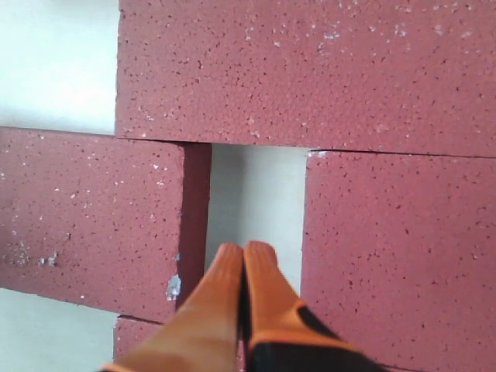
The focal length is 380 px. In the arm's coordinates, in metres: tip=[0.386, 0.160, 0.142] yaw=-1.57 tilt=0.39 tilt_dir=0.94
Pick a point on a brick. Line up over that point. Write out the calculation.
Brick: at (119, 205)
Where the gripper would land: (301, 200)
Gap right in the picture ~ -0.123 m
Gap up in the picture ~ -0.013 m
Picture right, in the arm's axes = (cos(yaw), sin(yaw)) = (cos(-1.57), sin(-1.57)) = (0.001, -1.000)
Picture up, in the arm's axes = (-sin(yaw), cos(yaw)) = (1.000, 0.001)
Move = gap right * picture right + gap up * picture up = -0.123 * (0.001, -1.000) + (-0.013) * (1.000, 0.001) = (-0.013, 0.123) m
Target = tip + move = (0.386, 0.160) + (-0.013, 0.123) = (0.373, 0.283) m
Length of the move = sqrt((-0.013)**2 + 0.123**2) = 0.124 m
Lined up before the move (within 0.02 m)? 0.124 >= 0.02, so no
